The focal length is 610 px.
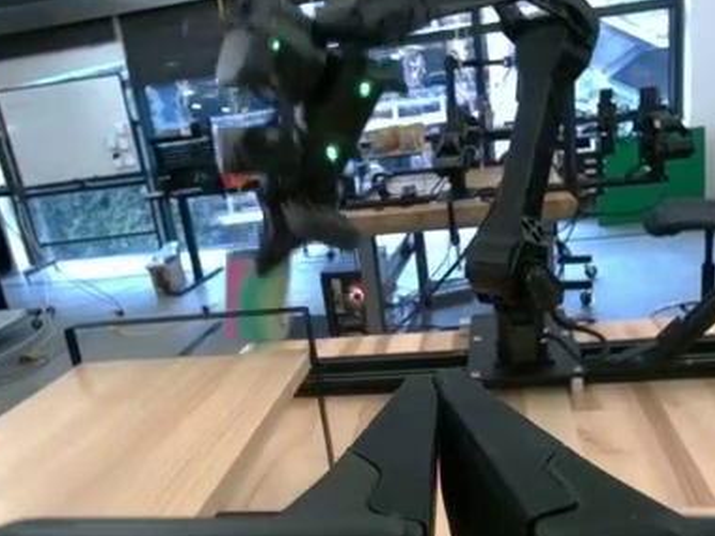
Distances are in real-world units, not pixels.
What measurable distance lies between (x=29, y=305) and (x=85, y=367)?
161.53 inches

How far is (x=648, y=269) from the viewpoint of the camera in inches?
137.63

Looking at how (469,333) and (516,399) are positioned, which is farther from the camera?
(469,333)

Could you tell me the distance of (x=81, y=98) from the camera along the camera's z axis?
459.0cm

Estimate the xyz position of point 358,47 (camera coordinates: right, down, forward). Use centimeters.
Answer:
(0.1, -18.1, 51.0)

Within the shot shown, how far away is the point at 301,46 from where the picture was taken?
0.485 m

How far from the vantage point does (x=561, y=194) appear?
6.506 feet

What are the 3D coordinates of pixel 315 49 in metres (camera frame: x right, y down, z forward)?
(-0.034, -0.174, 0.496)

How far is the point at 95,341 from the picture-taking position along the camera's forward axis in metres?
0.480

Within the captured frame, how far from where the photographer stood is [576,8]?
25.28 inches

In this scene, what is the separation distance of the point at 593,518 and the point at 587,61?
2.274 feet

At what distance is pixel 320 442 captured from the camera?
0.610 m

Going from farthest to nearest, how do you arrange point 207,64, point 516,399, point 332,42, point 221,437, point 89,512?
point 207,64 > point 516,399 > point 332,42 > point 221,437 > point 89,512

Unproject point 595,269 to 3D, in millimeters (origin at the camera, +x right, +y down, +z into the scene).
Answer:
(1401, 13, 3546)

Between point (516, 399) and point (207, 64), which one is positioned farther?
point (207, 64)

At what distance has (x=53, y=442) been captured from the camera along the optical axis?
35.8 centimetres

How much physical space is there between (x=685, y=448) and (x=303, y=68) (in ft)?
1.485

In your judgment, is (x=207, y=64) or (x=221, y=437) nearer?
(x=221, y=437)

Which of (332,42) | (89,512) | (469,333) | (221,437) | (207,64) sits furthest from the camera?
(207,64)

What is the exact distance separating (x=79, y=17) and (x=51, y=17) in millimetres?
218

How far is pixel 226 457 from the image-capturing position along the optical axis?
1.049 feet

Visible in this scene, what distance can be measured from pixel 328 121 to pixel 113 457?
311 millimetres

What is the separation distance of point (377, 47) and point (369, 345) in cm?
41.1
